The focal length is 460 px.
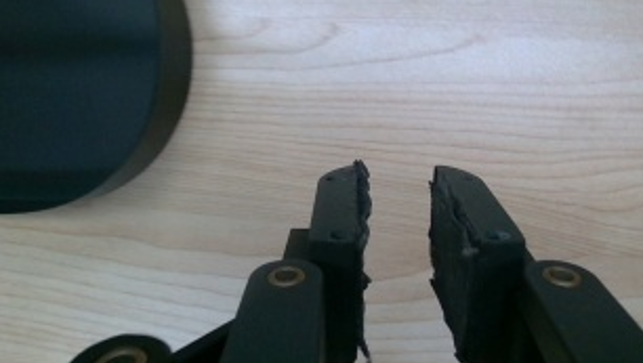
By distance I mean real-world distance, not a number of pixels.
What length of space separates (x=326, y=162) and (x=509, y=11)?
108 mm

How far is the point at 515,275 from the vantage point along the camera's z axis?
0.244 feet

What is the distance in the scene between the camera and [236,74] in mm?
220

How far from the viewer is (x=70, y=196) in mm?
233

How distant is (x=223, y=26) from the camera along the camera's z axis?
219 mm

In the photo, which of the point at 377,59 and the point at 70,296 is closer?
the point at 377,59

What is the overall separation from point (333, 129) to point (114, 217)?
0.119m

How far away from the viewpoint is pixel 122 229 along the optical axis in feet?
0.784

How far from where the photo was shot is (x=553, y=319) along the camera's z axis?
6.0 cm

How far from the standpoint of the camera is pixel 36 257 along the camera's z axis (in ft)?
0.814

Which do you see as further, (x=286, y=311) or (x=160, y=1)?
(x=160, y=1)

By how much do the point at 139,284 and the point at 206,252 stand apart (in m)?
0.040

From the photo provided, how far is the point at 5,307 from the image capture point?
0.254 metres

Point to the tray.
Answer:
(19, 63)

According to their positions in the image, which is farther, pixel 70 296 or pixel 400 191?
pixel 70 296

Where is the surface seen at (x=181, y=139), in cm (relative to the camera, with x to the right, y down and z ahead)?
(-6.7, -2.0, 22.8)

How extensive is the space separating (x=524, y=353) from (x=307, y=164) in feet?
0.515

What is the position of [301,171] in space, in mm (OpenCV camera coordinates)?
(-9, -5, 221)
